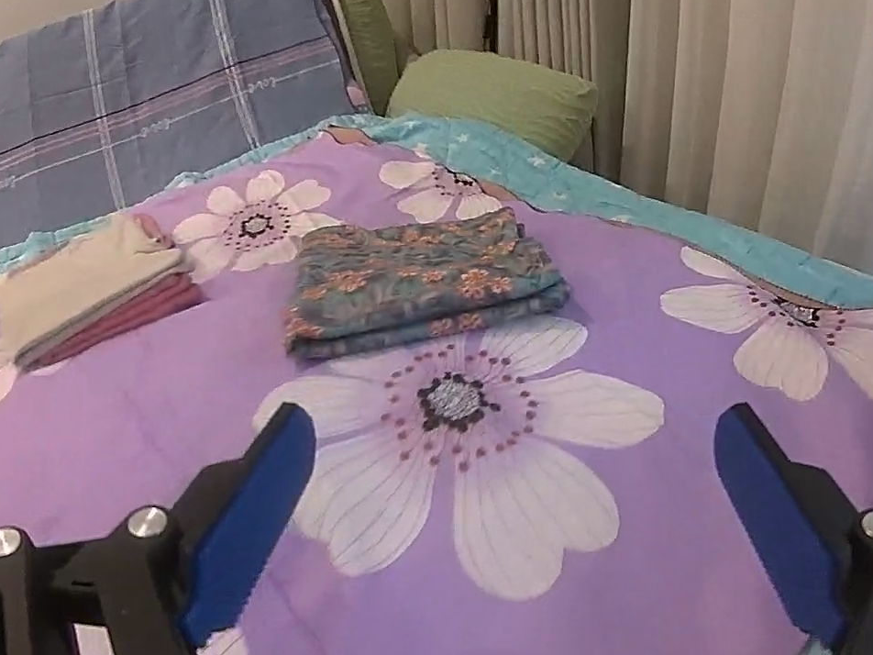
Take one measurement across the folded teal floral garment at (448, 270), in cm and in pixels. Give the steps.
True size ~ 21.2 cm
Opposite edges: (289, 300), (547, 252)
Size in pixels = sqrt((547 - 289)**2 + (300 - 252)**2) = 262 px
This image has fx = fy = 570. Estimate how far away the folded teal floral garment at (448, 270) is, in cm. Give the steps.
Distance = focal length * true size / size in pixels = 570 * 21.2 / 262 = 46.1 cm
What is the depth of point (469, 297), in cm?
41.0
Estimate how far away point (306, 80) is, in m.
1.162
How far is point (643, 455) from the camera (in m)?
0.321
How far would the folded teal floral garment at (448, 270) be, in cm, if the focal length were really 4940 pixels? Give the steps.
Distance = focal length * true size / size in pixels = 4940 * 21.2 / 262 = 399.7 cm
